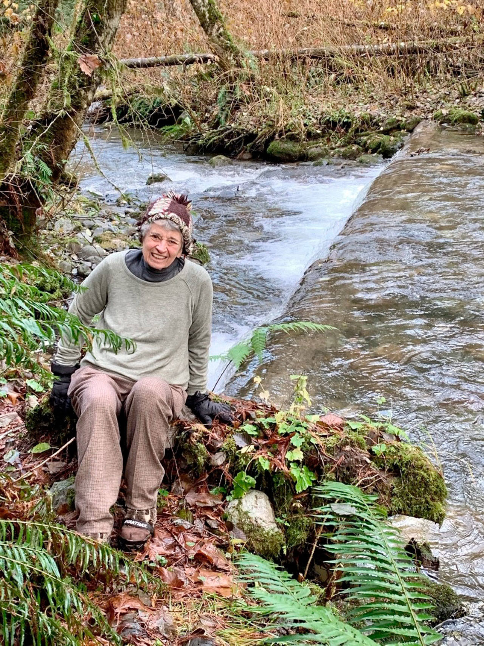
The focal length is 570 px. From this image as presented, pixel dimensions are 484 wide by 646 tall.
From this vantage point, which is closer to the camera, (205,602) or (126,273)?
(205,602)

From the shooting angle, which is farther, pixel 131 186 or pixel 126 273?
pixel 131 186

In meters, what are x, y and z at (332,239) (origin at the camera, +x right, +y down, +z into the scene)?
(1.37, -1.26, 8.66)

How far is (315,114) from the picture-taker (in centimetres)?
1525

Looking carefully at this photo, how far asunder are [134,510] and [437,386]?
2.80 metres

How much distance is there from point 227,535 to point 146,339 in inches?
42.6

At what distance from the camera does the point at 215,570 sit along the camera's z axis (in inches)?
103

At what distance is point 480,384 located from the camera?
4.51m

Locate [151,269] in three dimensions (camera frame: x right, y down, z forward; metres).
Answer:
(-0.49, -0.29, 3.11)

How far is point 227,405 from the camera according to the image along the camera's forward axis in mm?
3355

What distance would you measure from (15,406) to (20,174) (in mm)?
3004

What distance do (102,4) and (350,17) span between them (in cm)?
1116

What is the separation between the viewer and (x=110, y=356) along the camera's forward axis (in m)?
3.01

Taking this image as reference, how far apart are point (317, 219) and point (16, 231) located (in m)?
5.67

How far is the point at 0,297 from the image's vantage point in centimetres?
167

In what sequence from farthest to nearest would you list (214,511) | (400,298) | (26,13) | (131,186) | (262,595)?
(131,186) → (26,13) → (400,298) → (214,511) → (262,595)

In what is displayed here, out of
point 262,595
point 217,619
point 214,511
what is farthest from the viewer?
point 214,511

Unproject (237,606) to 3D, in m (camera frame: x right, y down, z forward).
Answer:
(-0.02, 1.16, 2.35)

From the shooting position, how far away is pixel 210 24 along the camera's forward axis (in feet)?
36.2

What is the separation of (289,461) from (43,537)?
1.43 m

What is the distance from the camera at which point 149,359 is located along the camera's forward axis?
3.03m

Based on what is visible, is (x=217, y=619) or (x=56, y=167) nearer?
(x=217, y=619)

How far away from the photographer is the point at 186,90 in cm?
1420
